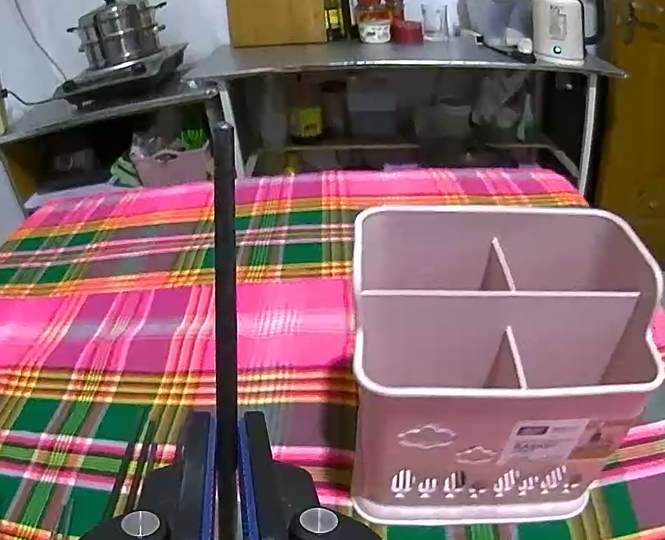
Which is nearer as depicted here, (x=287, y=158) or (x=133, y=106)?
(x=133, y=106)

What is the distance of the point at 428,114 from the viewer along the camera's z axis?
1.52 metres

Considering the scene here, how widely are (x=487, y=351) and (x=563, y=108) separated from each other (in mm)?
1506

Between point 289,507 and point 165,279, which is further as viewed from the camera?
point 165,279

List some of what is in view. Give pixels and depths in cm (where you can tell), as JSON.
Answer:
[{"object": "pink holder", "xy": [499, 362], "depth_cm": 22.8}, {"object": "dark chopstick", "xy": [224, 283]}]

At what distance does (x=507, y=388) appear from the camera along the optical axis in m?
0.22

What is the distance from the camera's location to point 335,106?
1.52 m

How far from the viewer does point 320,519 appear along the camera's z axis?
79 mm

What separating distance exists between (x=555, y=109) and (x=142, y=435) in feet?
5.33

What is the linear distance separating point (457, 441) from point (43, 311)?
40.7cm

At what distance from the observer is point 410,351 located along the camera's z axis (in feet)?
0.77

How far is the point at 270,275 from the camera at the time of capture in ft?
1.45

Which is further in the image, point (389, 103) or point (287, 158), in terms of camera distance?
point (287, 158)

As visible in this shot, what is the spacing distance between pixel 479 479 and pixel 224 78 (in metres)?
1.15

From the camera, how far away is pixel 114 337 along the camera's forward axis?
37.8 cm

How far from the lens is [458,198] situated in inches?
21.90

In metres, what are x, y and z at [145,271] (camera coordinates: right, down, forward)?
(-0.187, 0.000, 0.463)

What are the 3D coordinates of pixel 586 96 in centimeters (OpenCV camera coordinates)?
(73.9, -48.7, 116.9)
